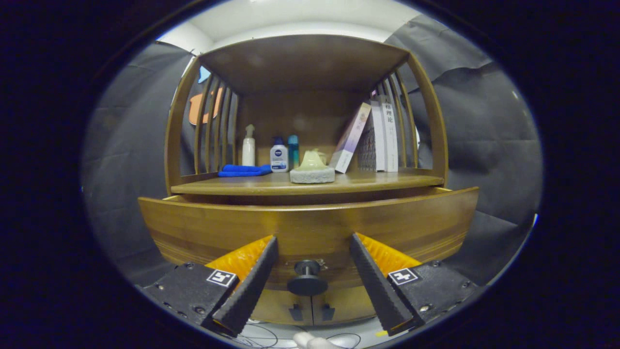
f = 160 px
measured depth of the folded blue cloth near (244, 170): 0.412 m
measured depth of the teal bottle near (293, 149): 0.522 m
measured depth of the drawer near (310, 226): 0.139 m
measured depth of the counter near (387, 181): 0.231 m
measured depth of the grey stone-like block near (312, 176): 0.233 m
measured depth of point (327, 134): 0.553 m
